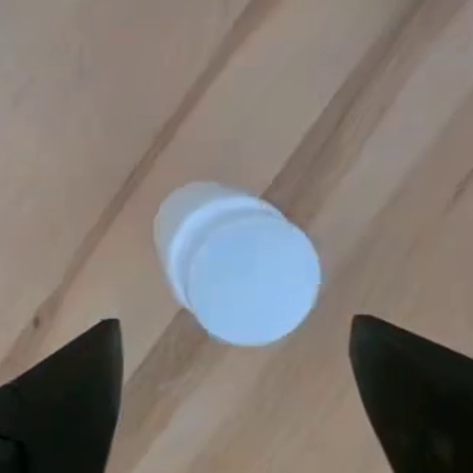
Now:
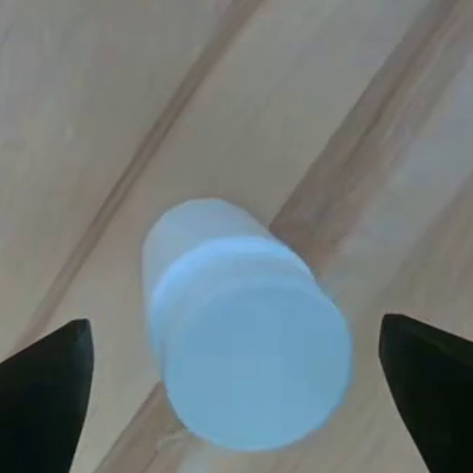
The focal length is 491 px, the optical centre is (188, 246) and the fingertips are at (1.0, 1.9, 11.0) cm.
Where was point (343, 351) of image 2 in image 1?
[312, 272]
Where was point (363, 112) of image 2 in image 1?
[330, 115]
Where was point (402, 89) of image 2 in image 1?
[360, 99]
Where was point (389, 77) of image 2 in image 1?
[350, 89]
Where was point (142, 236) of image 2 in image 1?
[153, 211]
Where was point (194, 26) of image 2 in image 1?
[199, 46]
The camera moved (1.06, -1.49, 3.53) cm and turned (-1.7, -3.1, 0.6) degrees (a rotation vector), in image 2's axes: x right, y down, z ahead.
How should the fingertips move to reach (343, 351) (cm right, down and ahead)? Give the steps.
Same point in image 1: (312, 272)
Lens distortion: small
With the camera's turn undone = (312, 272) rotated by (1.7, 3.1, -0.6) degrees = (341, 256)
Parallax in y = 256 − 351 = -95 px
Pixels from centre = 256 − 246 = 10 px
Depth = (focal length × move down − pixels from centre × move ahead) ÷ parallax = (491 × (-1.49) − 10 × 3.53) ÷ (-95) = (-731.59 − 35.3) ÷ (-95) = -766.89 ÷ (-95) = 8.1 cm
Right of the camera = (x − centre x) × depth ÷ focal length = (343 − 188) × 8.1 ÷ 491 = 2.6 cm
Down from the camera = (y − centre y) × depth ÷ focal length = (351 − 246) × 8.1 ÷ 491 = 1.7 cm
Offset = (right, down, depth) − fingertips = (2.6, 1.7, 8.1) − (1.0, 1.9, 11.0) = (1.6, -0.2, -2.9) cm
Between the fingers? maybe
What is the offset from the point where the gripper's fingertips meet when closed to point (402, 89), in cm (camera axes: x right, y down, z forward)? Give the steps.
Same point in image 1: (360, 99)
Lens distortion: small, but there's too little parallax to triangulate reliably
Estimated depth ≈ 14.8 cm
Right of the camera = (x − centre x) × depth ÷ focal length = (402 − 188) × 14.8 ÷ 491 = 6.5 cm
Down from the camera = (y − centre y) × depth ÷ focal length = (89 − 246) × 14.8 ÷ 491 = -4.7 cm
Offset = (right, down, depth) − fingertips = (6.5, -4.7, 14.8) − (1.0, 1.9, 11.0) = (5.5, -6.6, 3.8) cm
Between the fingers? no
